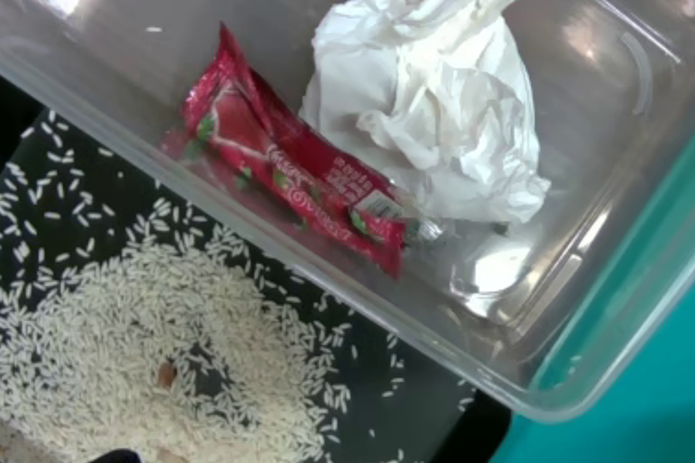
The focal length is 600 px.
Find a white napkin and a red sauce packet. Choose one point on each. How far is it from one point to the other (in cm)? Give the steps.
White napkin: pixel (426, 89), depth: about 25.3 cm
Red sauce packet: pixel (297, 150), depth: about 25.9 cm
Offset across the image: about 6.1 cm
Depth offset = 25.9 - 25.3 = 0.6 cm
Distance = sqrt(offset across the image^2 + depth offset^2) = sqrt(6.1^2 + 0.6^2) = 6.1 cm
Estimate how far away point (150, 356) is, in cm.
28.8
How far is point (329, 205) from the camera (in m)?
0.234
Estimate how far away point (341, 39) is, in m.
0.258
